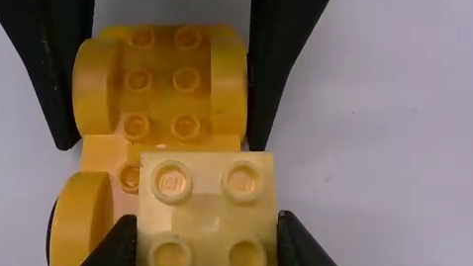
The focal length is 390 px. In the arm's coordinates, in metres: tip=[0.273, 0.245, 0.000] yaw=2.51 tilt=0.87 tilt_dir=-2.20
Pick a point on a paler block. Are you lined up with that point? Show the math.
Paler block: pixel (207, 194)
Where the gripper would land if lowered vertically: (205, 236)
Gap right in the picture ≈ 0.000 m
Gap up in the picture ≈ 0.009 m
Picture right, in the arm's axes = (cos(yaw), sin(yaw)) = (cos(2.51), sin(2.51)) = (-0.807, 0.590)
Picture up, in the arm's axes = (-sin(yaw), cos(yaw)) = (-0.590, -0.807)
Move = gap right × picture right + gap up × picture up = 0.000 × (-0.807, 0.590) + 0.009 × (-0.590, -0.807) = (-0.005, -0.007) m
Goal = tip + move = (0.273, 0.245) + (-0.005, -0.007) = (0.268, 0.238) m
Length of the move = √((-0.005)² + (-0.007)²) = 0.009 m
Lined up (within 0.02 m)? 0.009 < 0.02, so yes
